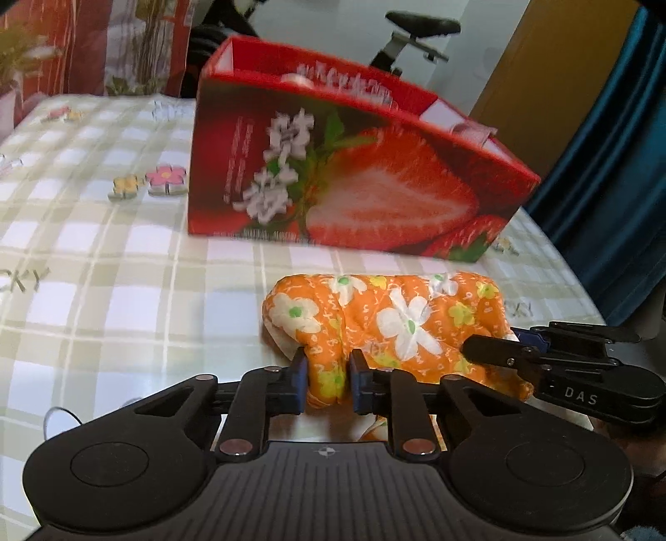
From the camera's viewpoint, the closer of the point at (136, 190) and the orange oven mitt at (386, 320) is the orange oven mitt at (386, 320).
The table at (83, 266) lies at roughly 171 mm from the camera.
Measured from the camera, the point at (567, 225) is 727 mm away.
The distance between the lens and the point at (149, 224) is 217 mm.
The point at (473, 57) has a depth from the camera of 766 mm.
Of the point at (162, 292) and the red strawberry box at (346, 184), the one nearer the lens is the point at (162, 292).
